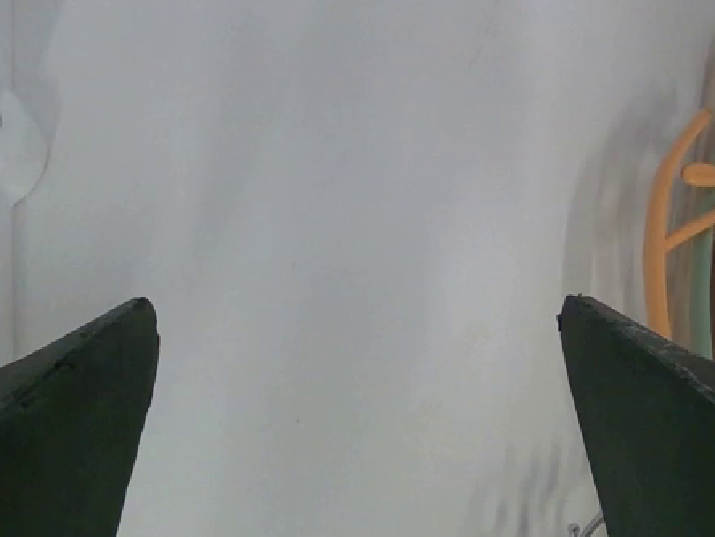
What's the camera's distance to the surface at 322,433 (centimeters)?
It's about 28.6 centimeters away.
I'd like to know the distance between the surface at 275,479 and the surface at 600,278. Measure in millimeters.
Around 174 millimeters, point to point.
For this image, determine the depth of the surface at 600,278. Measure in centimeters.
It's roughly 32.6 centimeters from the lens.
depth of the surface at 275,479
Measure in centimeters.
27.7 centimeters or so.
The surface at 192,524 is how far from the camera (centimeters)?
The surface at 192,524 sits about 26.8 centimeters away.
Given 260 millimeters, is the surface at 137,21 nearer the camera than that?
No
